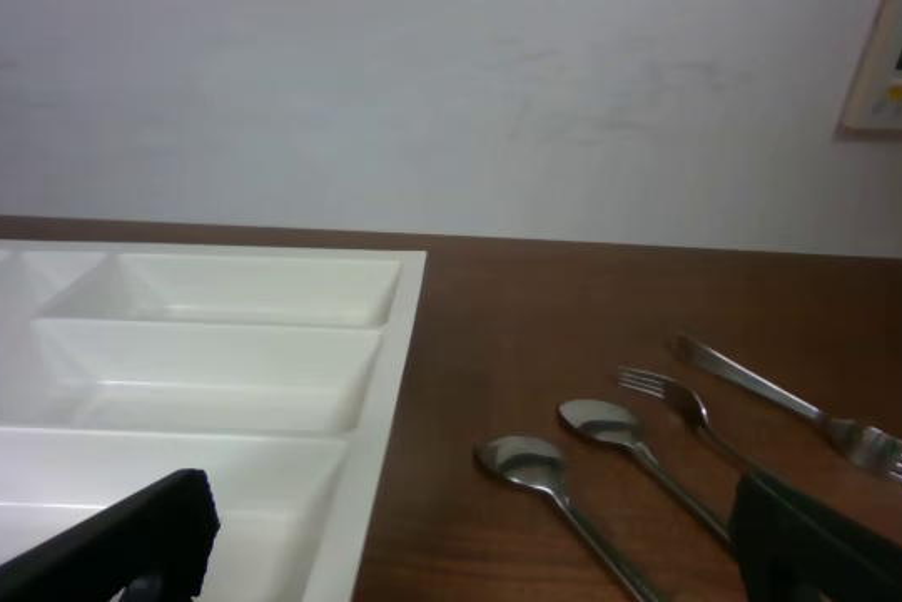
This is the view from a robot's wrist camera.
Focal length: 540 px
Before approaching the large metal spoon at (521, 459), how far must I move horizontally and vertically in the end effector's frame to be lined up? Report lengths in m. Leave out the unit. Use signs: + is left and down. -0.032, 0.152
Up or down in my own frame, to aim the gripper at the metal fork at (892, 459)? down
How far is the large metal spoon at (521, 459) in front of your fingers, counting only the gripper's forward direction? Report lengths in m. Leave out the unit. 0.185
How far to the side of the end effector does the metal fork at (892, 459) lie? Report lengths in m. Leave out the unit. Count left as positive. -0.262
